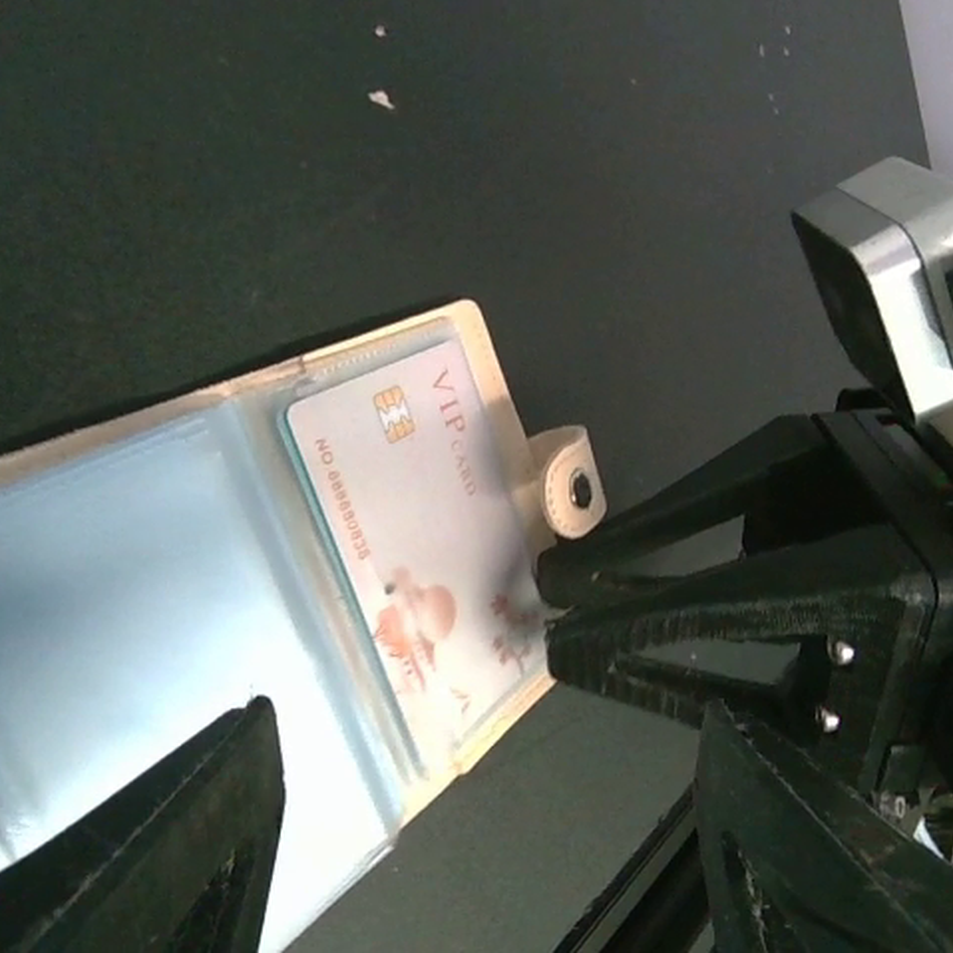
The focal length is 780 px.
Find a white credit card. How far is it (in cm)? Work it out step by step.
Pixel: (396, 450)
Edge pixels: (369, 373), (499, 702)
Span in the image = sqrt((499 - 369)^2 + (702 - 373)^2) = 354 px
Real span ≈ 8.5 cm
Distance = focal length * real span / span in the image = 780 * 8.5 / 354 = 18.7 cm
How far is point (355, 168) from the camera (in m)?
0.182
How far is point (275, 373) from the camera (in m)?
0.161
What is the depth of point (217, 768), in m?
0.075
